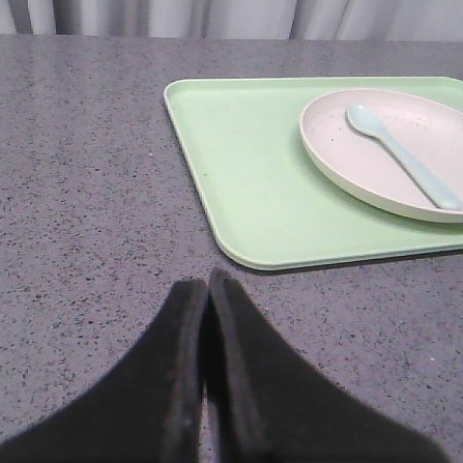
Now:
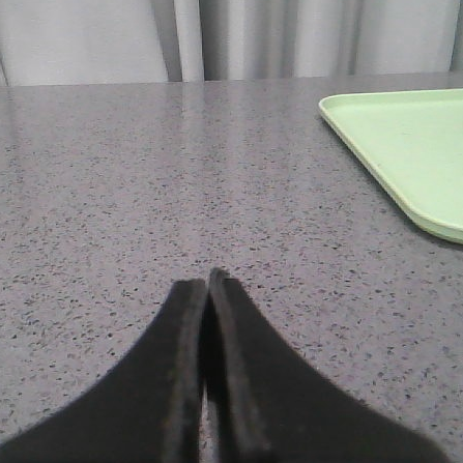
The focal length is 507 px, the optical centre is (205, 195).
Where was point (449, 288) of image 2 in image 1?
hidden
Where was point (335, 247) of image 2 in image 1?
[156, 273]
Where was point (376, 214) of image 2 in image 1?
[195, 234]
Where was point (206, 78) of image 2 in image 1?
[58, 30]
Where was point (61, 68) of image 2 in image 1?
out of view
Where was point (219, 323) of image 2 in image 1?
on the gripper
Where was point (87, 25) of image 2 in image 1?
out of view
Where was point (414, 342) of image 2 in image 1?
hidden
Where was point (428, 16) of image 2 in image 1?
out of view
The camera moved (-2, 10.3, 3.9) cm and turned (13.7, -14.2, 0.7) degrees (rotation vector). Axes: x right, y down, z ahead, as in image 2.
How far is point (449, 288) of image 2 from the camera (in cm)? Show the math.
In image 1: hidden, so can't triangulate
Depth ≈ 24.2 cm
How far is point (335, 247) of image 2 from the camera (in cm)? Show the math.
In image 1: (156, 273)
Lens distortion: small
With the camera's turn undone = (156, 273) rotated by (-13.7, 14.2, -0.7) degrees = (286, 406)
Shift in y = 406 − 247 = 159 px
Pixels from centre = 406 − 195 = 211 px
Depth = (focal length × move down − pixels from centre × move ahead) / shift = (507 × 10.3 − 211 × 3.9) / 159 = (5222.1 − 822.9) / 159 = 4399.2 / 159 = 27.7 cm
